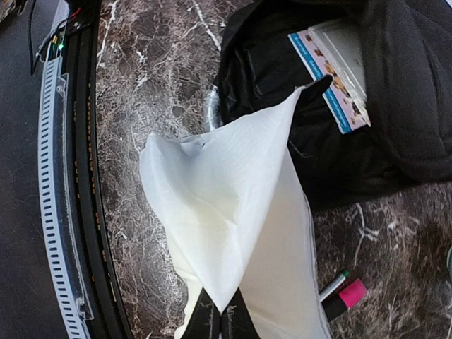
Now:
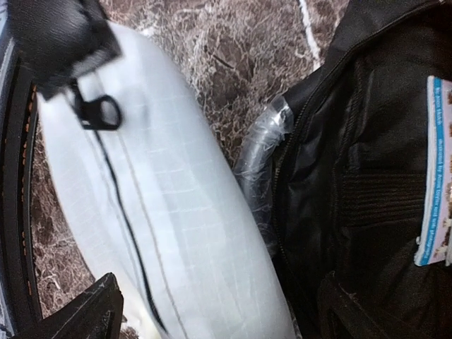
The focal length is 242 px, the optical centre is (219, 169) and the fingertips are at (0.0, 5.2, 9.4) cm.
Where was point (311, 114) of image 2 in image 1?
[222, 81]
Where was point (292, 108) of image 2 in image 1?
[217, 85]
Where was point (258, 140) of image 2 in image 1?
[209, 104]
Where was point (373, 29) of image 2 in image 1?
[233, 33]
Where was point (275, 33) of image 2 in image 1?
[203, 56]
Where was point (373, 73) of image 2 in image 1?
[249, 51]
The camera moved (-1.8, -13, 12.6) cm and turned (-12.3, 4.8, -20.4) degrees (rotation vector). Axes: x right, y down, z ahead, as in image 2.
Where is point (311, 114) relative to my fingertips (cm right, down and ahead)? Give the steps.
In image 1: (222, 81)
Lens distortion: too large to triangulate
Depth ≈ 12.2 cm
Right of the camera ≈ 4.9 cm
Down from the camera ≈ -3.0 cm
Offset = (right, down, depth) - fingertips = (4.9, -3.0, 12.2) - (0.0, 5.2, 9.4) = (4.9, -8.2, 2.8) cm
Between the fingers? no
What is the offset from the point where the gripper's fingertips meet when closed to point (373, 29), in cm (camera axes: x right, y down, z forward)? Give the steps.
In image 1: (233, 33)
Lens distortion: too large to triangulate
Depth ≈ 10.0 cm
Right of the camera ≈ 8.6 cm
Down from the camera ≈ -7.8 cm
Offset = (right, down, depth) - fingertips = (8.6, -7.8, 10.0) - (0.0, 5.2, 9.4) = (8.6, -13.0, 0.6) cm
Between the fingers? no
